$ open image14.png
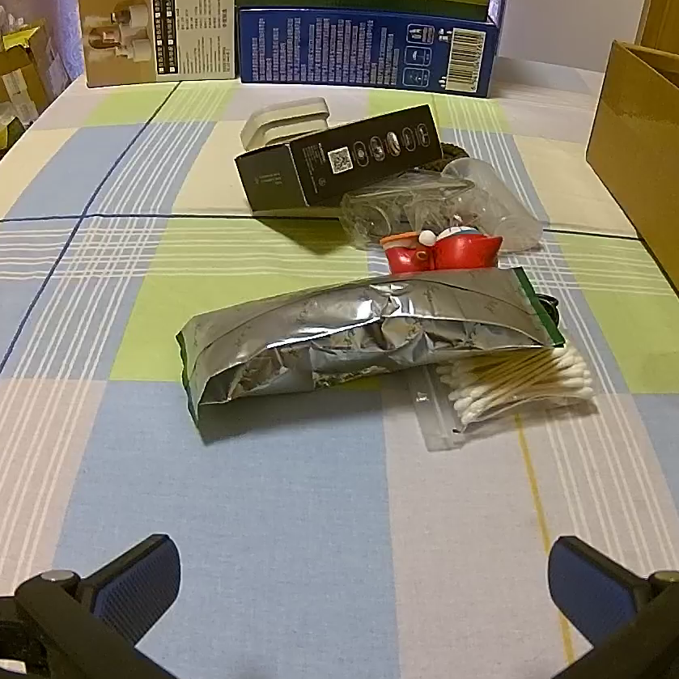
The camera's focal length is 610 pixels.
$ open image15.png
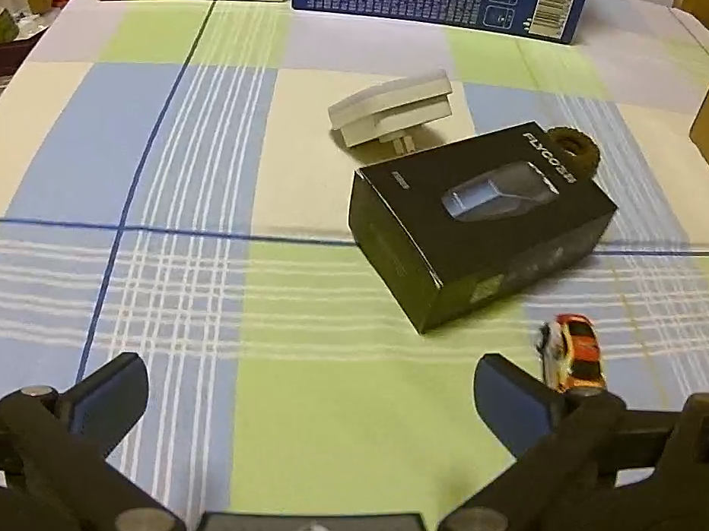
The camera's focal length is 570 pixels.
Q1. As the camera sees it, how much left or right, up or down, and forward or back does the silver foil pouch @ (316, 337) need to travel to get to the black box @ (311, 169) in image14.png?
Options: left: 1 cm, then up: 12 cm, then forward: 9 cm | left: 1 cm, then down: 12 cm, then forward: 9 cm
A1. left: 1 cm, then up: 12 cm, then forward: 9 cm

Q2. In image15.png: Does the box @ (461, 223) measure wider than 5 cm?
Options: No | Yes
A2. Yes

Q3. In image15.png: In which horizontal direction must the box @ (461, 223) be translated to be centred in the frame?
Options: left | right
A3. left

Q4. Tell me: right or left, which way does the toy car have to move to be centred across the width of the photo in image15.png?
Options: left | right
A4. left

